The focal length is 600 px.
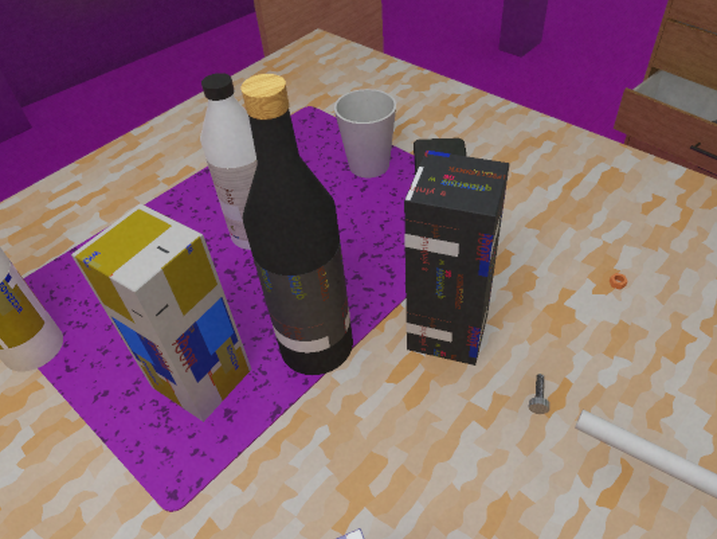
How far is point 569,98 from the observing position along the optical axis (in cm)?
254.2

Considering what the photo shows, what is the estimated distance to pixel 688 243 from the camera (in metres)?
0.689

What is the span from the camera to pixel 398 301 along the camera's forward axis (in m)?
0.658

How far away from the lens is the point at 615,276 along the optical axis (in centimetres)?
65.4

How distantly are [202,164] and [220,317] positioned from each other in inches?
15.18

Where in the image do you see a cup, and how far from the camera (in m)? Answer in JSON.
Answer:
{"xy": [367, 137], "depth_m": 0.747}

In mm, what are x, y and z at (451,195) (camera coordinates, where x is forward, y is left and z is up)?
(466, -73, 58)

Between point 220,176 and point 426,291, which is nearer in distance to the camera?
point 426,291

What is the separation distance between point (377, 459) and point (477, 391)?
0.384ft

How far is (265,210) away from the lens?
457 mm

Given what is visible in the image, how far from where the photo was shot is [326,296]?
1.721ft

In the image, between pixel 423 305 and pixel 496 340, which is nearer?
pixel 423 305

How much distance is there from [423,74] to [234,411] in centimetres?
64.9

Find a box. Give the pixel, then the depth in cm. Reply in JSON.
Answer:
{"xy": [167, 307], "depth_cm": 47.0}

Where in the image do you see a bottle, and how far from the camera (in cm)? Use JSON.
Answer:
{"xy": [294, 238], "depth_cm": 46.4}

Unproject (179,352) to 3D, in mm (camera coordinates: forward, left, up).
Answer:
(504, 148, -69)

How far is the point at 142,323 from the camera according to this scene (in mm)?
475

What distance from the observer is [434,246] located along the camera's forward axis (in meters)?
0.493

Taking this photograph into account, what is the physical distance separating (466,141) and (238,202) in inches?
14.03
